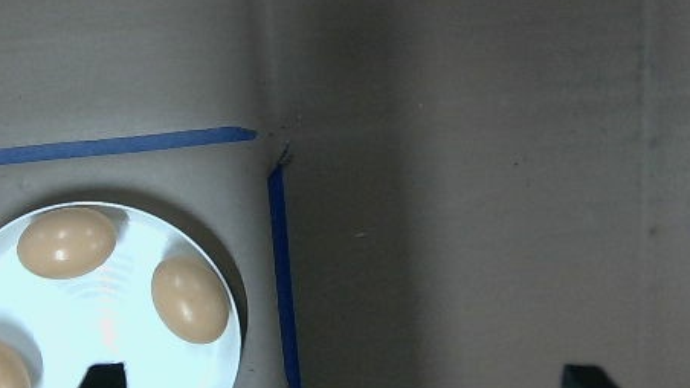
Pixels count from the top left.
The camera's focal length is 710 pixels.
The real width of the egg @ (70, 240) is roughly 56 millimeters.
The distance from the camera to the egg @ (70, 240) comes out to 407 millimeters.
